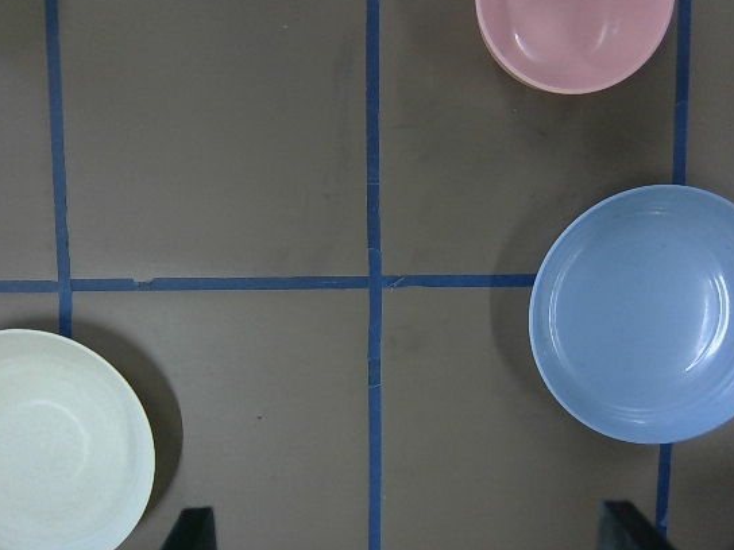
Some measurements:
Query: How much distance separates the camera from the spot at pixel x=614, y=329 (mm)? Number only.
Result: 501
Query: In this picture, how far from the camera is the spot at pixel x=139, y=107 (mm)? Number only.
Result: 485
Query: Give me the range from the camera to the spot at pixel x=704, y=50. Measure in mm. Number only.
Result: 489
